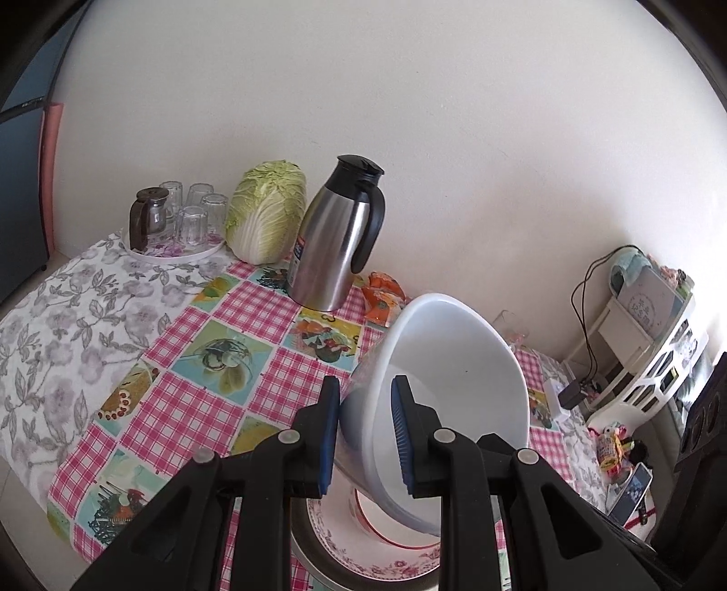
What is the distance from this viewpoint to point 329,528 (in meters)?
0.203

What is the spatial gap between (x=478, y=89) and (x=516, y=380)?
0.605m

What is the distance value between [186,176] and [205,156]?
0.279ft

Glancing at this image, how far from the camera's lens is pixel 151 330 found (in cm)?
32.8

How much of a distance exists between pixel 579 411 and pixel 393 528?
2.278 ft

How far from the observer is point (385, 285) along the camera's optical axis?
59.4 cm

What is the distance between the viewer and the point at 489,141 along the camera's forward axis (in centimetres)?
48.0

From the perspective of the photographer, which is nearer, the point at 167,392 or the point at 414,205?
the point at 167,392

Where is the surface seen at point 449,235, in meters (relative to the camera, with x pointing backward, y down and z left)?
(-0.618, -0.181, -0.205)

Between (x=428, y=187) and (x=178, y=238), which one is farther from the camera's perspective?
(x=428, y=187)

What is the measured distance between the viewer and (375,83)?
44.1 cm

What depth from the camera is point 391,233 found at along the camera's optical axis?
2.071ft

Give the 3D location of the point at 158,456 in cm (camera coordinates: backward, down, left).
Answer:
(-21.4, 15.8, 22.3)

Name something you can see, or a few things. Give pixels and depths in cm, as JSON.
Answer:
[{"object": "big white bowl", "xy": [448, 381], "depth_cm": 16.6}, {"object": "tray", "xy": [168, 257], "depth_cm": 44.2}]

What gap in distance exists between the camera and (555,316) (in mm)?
695

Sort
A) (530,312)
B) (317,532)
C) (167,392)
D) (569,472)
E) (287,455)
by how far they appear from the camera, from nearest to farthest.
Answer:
(287,455), (317,532), (167,392), (569,472), (530,312)

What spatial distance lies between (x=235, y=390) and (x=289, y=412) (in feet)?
0.249

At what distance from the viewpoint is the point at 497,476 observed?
6.4 centimetres
